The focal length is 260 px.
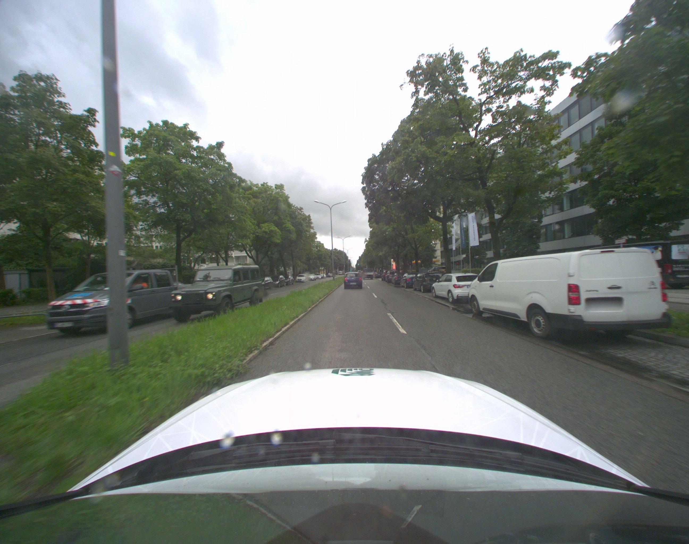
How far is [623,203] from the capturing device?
18.1 metres

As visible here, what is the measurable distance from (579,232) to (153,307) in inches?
1821

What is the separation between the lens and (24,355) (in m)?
5.72

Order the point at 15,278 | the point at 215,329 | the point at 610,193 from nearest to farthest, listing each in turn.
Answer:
the point at 215,329, the point at 610,193, the point at 15,278

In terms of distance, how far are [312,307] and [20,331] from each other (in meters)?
9.74

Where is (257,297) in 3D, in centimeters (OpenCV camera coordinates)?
(-437, 126, 1235)

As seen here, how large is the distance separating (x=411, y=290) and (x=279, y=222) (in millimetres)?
24765

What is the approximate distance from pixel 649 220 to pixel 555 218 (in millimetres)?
13304

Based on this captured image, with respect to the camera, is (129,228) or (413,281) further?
(413,281)

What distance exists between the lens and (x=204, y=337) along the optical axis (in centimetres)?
466

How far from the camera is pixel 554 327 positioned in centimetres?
562

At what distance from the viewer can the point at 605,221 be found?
20.2 meters

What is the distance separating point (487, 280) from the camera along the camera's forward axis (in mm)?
8128

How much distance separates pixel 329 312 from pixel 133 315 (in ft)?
21.3

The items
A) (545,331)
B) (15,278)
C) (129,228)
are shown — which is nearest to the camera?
(545,331)

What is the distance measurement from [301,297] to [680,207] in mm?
24588

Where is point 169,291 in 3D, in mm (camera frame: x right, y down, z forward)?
(-7083, 807, 10139)

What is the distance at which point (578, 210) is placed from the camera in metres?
28.8

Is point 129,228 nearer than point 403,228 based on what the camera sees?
Yes

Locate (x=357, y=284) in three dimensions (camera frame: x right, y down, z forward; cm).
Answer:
(68, 126, 2261)

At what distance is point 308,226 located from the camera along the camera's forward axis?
160 feet

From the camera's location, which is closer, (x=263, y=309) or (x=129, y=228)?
(x=263, y=309)

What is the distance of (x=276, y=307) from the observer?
845 centimetres
